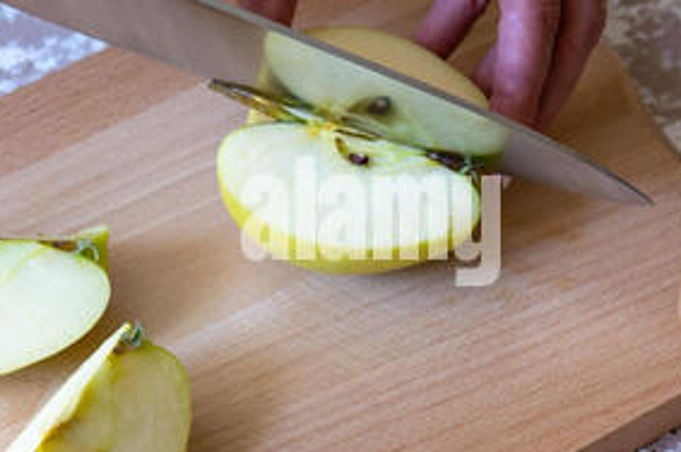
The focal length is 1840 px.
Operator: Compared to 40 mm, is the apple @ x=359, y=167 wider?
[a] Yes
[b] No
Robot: [a] Yes
